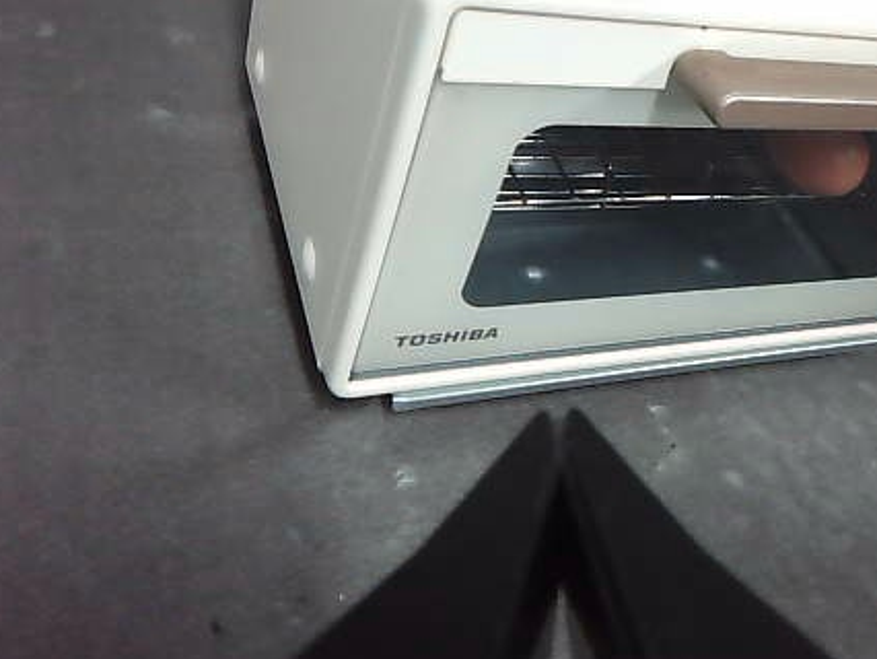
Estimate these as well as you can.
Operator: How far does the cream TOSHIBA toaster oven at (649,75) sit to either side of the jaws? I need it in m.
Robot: The off-center distance of the cream TOSHIBA toaster oven at (649,75) from the gripper centerline is 0.026 metres right.
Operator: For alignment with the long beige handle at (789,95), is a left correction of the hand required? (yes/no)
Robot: no
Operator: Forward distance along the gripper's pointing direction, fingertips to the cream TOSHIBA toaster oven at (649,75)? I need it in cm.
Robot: The forward offset of the cream TOSHIBA toaster oven at (649,75) from the gripper's fingertips along the approach axis is 17.6 centimetres.
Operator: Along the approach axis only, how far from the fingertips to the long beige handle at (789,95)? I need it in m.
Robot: Ignoring sideways offset, the long beige handle at (789,95) is ahead of the fingertips along the approach axis by 0.165 metres.
